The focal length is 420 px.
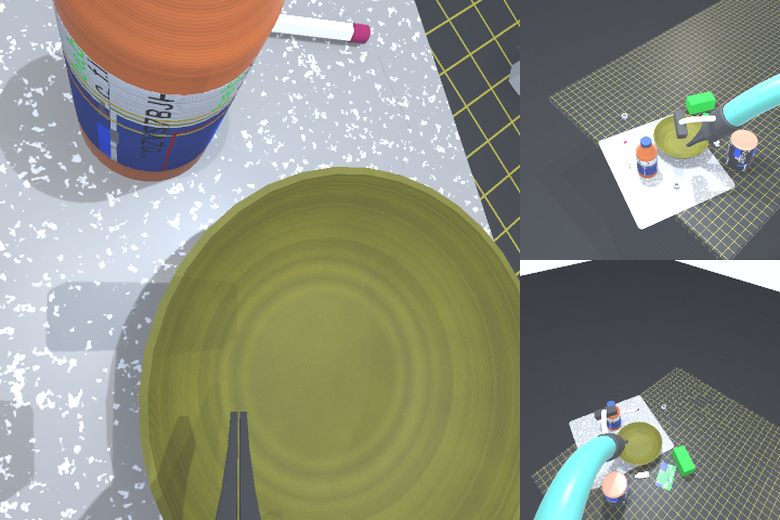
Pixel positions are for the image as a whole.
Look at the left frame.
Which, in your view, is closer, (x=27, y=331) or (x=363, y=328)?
(x=27, y=331)

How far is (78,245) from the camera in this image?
0.580ft

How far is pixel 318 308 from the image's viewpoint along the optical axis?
205 millimetres

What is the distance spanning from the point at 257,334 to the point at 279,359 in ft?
0.051

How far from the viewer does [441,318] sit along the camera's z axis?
0.706ft

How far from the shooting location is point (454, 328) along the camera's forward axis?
21.4 cm

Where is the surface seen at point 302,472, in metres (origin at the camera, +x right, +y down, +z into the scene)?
(0.019, 0.096, 0.193)

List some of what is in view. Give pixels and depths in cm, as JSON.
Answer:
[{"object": "pencil", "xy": [322, 28], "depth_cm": 21.8}, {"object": "bowl", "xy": [346, 359], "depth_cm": 20.7}, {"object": "bottle", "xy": [157, 75], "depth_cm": 10.3}]

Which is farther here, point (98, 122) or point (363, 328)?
point (363, 328)

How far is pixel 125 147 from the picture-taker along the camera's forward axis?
0.153 meters

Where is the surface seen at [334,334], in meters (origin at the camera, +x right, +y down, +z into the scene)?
(0.035, 0.036, 0.206)

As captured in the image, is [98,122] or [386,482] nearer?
[98,122]

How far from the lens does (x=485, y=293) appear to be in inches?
8.08

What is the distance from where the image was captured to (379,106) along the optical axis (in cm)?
23.4

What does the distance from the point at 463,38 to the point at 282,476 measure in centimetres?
26.4

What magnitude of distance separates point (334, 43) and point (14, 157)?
0.170m

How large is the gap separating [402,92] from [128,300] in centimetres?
18.5

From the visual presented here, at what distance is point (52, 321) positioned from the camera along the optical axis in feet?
0.559
